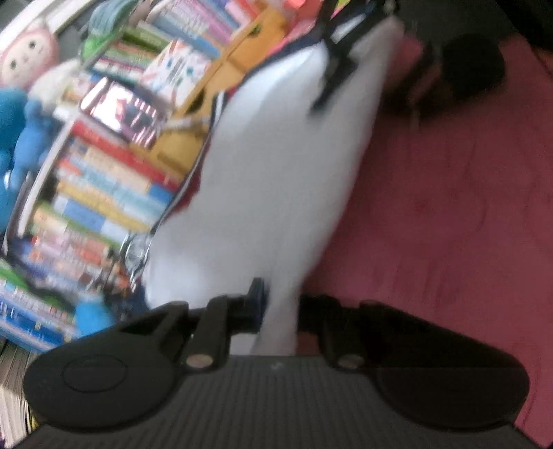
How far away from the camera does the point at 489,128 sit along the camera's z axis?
12.1 centimetres

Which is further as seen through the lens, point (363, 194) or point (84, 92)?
point (84, 92)

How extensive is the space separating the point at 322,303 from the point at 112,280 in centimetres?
38.3

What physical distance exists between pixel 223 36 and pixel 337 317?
57.7 cm

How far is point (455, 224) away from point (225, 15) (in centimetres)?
62.9

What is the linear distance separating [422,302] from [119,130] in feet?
1.500

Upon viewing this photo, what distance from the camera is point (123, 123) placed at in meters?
0.357

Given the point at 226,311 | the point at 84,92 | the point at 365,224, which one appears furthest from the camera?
the point at 84,92

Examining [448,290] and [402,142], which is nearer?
[448,290]

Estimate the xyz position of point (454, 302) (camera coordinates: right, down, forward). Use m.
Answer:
(0.088, 0.039, 0.101)

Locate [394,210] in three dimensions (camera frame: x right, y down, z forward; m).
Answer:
(0.073, -0.008, 0.149)

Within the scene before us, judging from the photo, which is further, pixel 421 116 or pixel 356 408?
pixel 421 116

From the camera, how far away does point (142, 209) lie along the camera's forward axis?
399mm

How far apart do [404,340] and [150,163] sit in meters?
0.410

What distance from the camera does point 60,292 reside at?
0.281m

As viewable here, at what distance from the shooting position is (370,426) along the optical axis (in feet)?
0.113

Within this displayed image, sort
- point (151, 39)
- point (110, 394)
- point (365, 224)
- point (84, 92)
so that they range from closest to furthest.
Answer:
1. point (110, 394)
2. point (365, 224)
3. point (84, 92)
4. point (151, 39)

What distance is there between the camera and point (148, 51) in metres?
0.388

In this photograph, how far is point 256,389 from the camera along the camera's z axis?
4.9cm

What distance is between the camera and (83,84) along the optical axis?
1.040 ft

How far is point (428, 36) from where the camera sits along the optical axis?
0.299 ft

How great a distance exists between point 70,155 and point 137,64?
225 millimetres

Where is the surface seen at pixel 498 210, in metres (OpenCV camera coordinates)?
(0.121, -0.007, 0.102)
